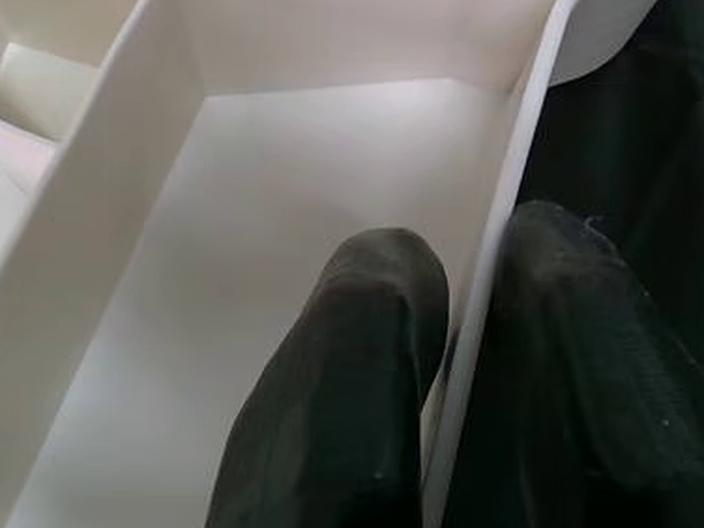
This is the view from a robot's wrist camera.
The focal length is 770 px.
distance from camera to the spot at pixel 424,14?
Approximately 13.3cm.
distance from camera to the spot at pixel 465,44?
Approximately 13.9cm.
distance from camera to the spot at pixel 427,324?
Approximately 7.4cm.
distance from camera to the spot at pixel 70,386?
Approximately 13.0cm.
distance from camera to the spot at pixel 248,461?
Approximately 6.4cm.
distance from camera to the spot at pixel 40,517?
Approximately 12.3cm.
